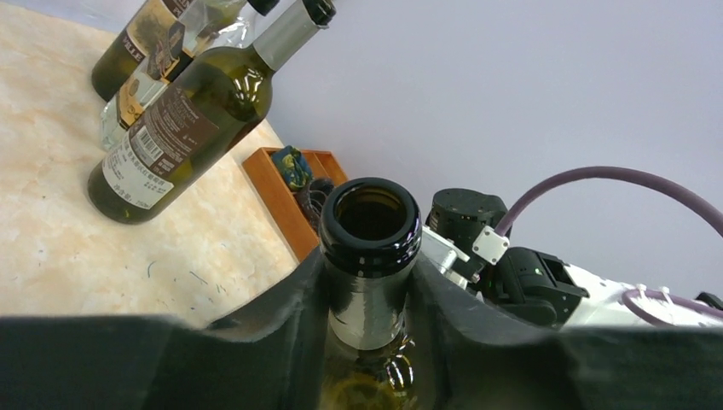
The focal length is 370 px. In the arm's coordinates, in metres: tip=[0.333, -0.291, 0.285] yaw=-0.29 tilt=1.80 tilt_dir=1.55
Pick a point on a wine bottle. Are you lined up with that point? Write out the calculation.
Wine bottle: pixel (209, 108)
Where the gripper would land if it went straight down: below the picture
Error right in the picture ≈ -0.094 m
Error up in the picture ≈ 0.180 m
Picture right, in the arm's axes = (cos(yaw), sin(yaw)) = (cos(-0.29), sin(-0.29)) = (0.958, -0.286)
Picture up, in the arm's axes = (-sin(yaw), cos(yaw)) = (0.286, 0.958)
Move = error right × picture right + error up × picture up = -0.094 × (0.958, -0.286) + 0.180 × (0.286, 0.958) = (-0.039, 0.199) m
New position = tip + move = (0.333, -0.291) + (-0.039, 0.199) = (0.294, -0.092) m
Distance to move = √((-0.039)² + 0.199²) = 0.203 m
Lined up (within 0.02 m)? 0.203 ≥ 0.02, so no
